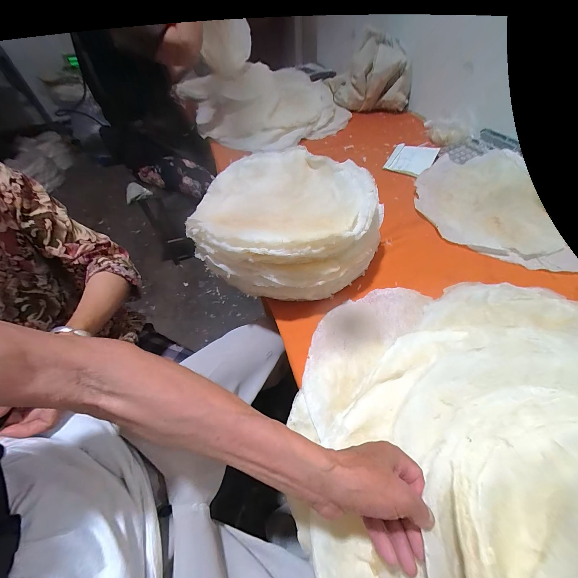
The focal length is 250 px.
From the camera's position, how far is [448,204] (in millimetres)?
609

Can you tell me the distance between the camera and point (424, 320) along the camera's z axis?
459 millimetres

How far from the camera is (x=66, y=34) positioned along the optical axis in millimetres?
1033

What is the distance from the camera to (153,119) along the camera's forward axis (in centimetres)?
83.7

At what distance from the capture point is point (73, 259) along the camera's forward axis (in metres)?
0.460

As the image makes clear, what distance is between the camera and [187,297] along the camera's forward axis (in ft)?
3.875

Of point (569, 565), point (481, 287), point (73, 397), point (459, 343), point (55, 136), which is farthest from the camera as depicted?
point (55, 136)

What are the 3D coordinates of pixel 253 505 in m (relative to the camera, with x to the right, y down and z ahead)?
(-0.105, 0.650, 0.738)

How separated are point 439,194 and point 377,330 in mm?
424

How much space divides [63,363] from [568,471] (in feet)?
1.598

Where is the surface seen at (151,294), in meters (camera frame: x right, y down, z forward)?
(-0.667, 0.027, 1.197)

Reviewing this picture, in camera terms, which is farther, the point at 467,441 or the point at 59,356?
the point at 467,441

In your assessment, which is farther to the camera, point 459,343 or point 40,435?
point 459,343

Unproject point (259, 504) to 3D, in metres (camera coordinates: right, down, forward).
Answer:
(-0.089, 0.653, 0.745)

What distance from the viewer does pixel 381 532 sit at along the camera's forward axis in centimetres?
24.7

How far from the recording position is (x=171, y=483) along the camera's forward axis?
33.1 cm

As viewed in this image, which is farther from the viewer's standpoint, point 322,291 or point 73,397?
point 322,291

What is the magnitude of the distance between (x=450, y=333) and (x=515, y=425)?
0.153 m

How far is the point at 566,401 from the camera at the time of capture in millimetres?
301

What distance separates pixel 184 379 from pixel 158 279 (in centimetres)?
119.3

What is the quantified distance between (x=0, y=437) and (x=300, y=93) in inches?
43.75

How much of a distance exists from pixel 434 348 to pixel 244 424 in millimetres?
324

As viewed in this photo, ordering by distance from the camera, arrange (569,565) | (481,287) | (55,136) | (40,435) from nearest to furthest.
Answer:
(569,565) < (40,435) < (481,287) < (55,136)
